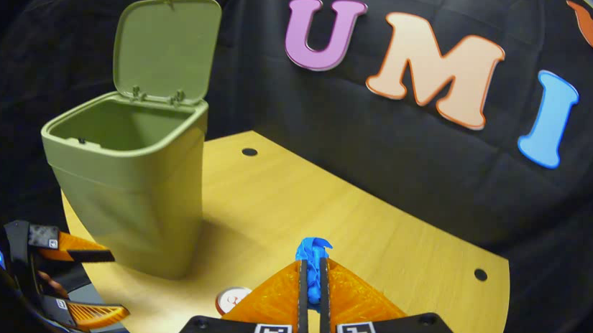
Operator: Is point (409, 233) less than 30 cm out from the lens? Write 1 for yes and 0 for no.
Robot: 0
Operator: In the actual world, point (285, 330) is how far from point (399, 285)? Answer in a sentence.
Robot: The actual distance between point (285, 330) and point (399, 285) is close to 45.1 cm.
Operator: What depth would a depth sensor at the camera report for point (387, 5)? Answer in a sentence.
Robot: The depth of point (387, 5) is 49.1 cm.
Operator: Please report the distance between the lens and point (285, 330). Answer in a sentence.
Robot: The distance between the camera and point (285, 330) comes out to 6.1 cm.
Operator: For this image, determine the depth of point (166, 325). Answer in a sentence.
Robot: The camera is separated from point (166, 325) by 23.4 cm.
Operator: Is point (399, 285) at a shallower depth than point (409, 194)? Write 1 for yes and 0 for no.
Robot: 1
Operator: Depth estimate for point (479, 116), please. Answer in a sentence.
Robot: Point (479, 116) appears at a camera distance of 45.0 cm.
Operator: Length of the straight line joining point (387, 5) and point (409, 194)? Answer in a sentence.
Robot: Measured in 3D, the distance from point (387, 5) to point (409, 194) is 64.5 cm.
